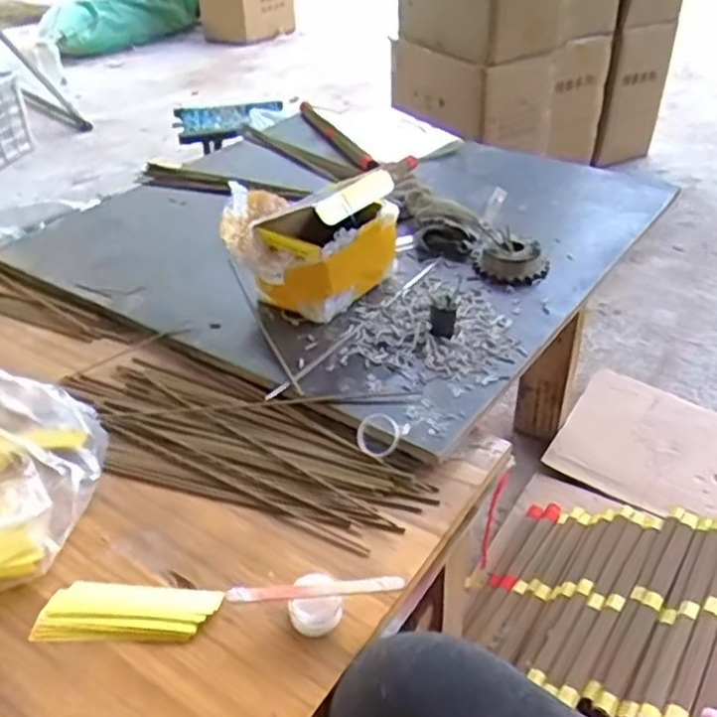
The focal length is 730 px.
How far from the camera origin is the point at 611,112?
2494mm

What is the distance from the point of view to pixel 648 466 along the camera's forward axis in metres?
1.173

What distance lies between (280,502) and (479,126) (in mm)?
1621

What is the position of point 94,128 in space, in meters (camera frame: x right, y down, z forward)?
(-0.957, -0.835, 2.632)

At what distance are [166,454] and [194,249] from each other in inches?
14.40

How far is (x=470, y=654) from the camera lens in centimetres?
46.0

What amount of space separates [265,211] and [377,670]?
1.804ft

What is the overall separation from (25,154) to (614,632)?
240.7 centimetres

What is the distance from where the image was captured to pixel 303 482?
0.614 m

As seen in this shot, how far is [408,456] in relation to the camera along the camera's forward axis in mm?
629

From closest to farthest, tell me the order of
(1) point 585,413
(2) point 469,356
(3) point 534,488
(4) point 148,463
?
(4) point 148,463 < (2) point 469,356 < (3) point 534,488 < (1) point 585,413

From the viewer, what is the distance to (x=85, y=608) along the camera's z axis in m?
0.522

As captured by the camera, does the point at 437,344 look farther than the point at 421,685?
Yes

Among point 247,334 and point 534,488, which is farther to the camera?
point 534,488

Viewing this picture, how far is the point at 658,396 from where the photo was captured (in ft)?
4.287

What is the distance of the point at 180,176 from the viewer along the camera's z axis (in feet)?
3.705

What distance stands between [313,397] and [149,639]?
265mm

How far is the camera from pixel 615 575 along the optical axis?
94.5 cm

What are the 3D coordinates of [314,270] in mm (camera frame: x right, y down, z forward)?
(-45, -90, 741)

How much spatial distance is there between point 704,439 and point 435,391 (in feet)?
2.482

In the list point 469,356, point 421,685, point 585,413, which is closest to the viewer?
point 421,685

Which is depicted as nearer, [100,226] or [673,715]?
[673,715]

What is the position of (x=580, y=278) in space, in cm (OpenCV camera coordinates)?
(25.6, -9.2, 83.6)
